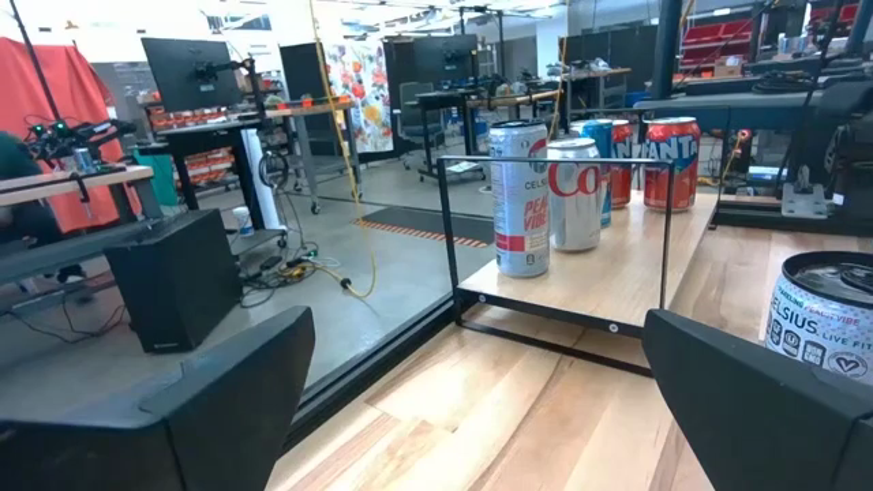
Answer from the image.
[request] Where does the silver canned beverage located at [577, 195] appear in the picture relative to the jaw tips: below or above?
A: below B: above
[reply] B
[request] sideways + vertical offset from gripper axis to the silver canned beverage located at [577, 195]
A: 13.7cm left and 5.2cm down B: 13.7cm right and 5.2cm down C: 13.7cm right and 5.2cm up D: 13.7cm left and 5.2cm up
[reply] B
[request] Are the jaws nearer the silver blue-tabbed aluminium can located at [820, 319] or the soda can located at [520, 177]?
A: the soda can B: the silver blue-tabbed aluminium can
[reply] B
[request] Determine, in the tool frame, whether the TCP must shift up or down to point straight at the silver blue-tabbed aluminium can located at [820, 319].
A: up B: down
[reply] B
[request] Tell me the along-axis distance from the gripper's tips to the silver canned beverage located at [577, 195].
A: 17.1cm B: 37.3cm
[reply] B
